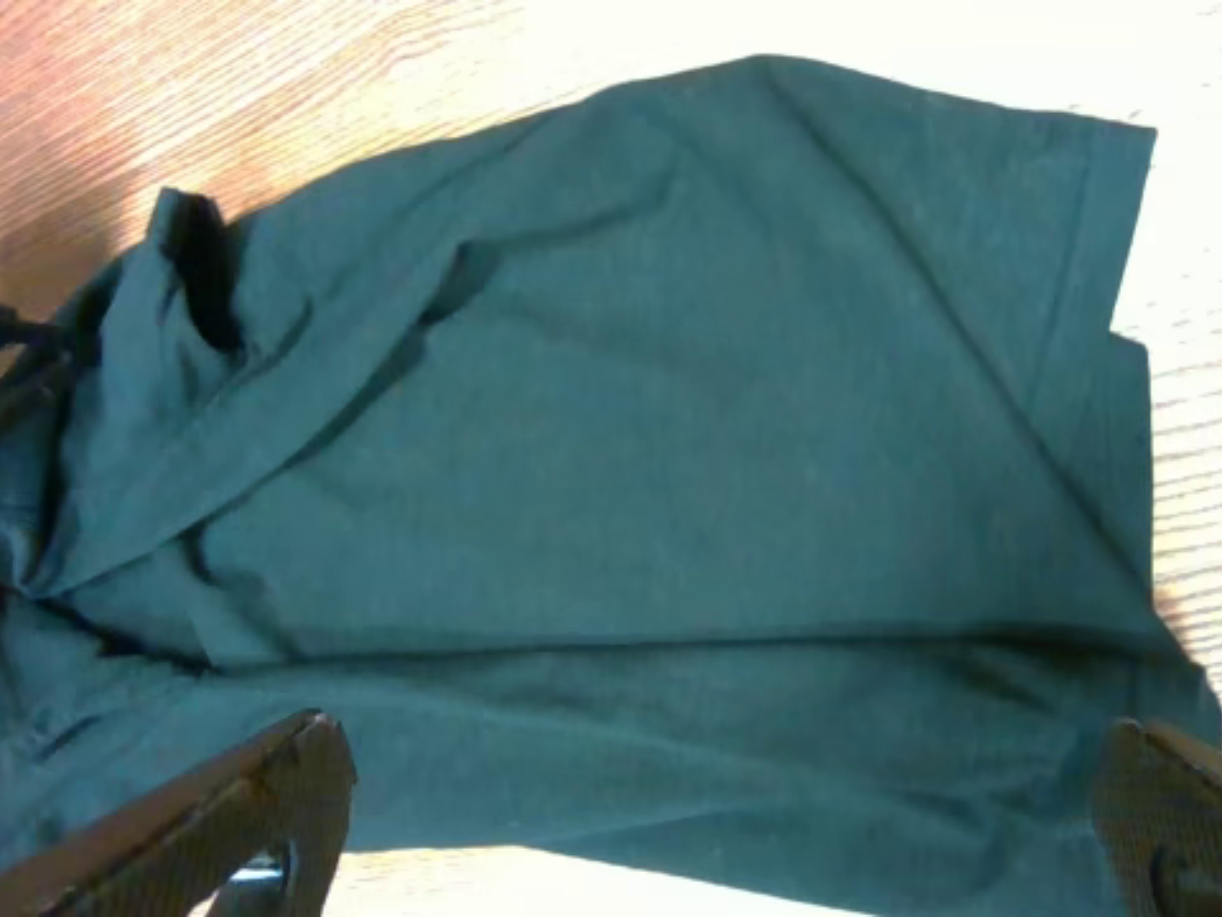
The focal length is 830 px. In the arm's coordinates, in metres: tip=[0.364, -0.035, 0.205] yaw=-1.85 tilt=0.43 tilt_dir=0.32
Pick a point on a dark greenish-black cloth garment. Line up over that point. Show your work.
Dark greenish-black cloth garment: at (589, 457)
Where the gripper would land: (873, 509)
Gap right in the picture: about -0.113 m
Gap up in the picture: about 0.016 m
Picture right, in the arm's axes = (cos(yaw), sin(yaw)) = (cos(-1.85), sin(-1.85)) = (-0.276, -0.961)
Picture up, in the arm's axes = (-sin(yaw), cos(yaw)) = (0.961, -0.276)
Move = gap right * picture right + gap up * picture up = -0.113 * (-0.276, -0.961) + 0.016 * (0.961, -0.276) = (0.047, 0.104) m
New position = tip + move = (0.364, -0.035) + (0.047, 0.104) = (0.411, 0.069) m
Distance to move = sqrt(0.047^2 + 0.104^2) = 0.114 m
Lined up already (within 0.02 m)? 0.114 >= 0.02, so no
